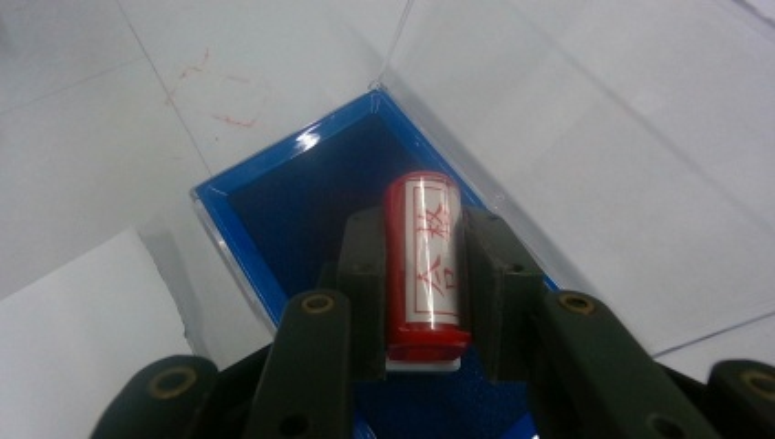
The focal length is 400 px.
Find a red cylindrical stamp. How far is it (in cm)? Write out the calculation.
Position in the image: (423, 224)
Opposite edges: (425, 172), (428, 361)
Span in pixels = √((428 - 425)² + (361 - 172)²) = 189 px
Actual span ≈ 4.5 cm
Distance = focal length · actual span / span in pixels = 400 · 4.5 / 189 = 9.5 cm
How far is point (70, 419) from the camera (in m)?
0.122
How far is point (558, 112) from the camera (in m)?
0.179
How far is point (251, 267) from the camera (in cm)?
13.1
